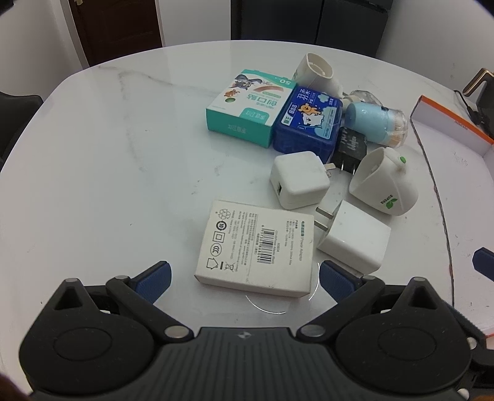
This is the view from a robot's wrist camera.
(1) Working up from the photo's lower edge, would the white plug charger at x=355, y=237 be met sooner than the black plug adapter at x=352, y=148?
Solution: yes
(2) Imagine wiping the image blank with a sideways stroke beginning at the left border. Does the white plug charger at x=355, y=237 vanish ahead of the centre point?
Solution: no
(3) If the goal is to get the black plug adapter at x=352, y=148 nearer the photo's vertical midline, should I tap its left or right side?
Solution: right
